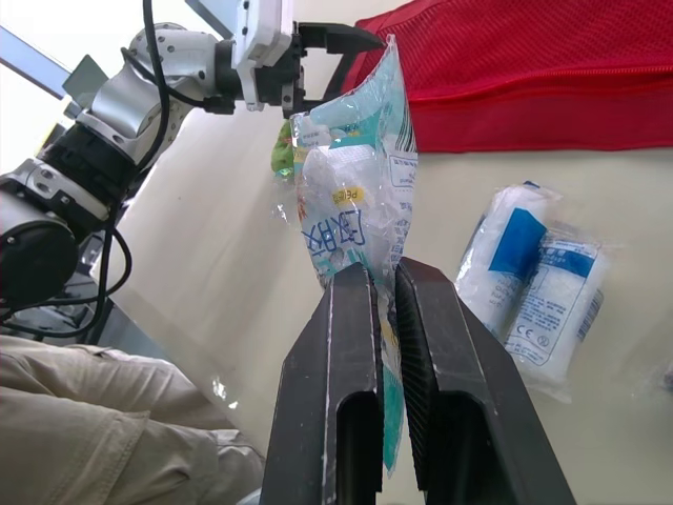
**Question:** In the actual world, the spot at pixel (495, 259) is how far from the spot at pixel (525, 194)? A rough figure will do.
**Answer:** about 0.04 m

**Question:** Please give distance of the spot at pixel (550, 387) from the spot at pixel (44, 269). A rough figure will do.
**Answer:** about 0.34 m

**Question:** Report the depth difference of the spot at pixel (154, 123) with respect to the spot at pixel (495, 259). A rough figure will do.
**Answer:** about 0.13 m

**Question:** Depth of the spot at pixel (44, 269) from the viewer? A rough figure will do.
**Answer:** about 0.30 m

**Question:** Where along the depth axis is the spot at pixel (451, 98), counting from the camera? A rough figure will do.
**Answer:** about 0.30 m

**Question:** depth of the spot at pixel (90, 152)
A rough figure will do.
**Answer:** about 0.33 m

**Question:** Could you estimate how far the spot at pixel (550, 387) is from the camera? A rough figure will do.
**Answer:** about 0.19 m

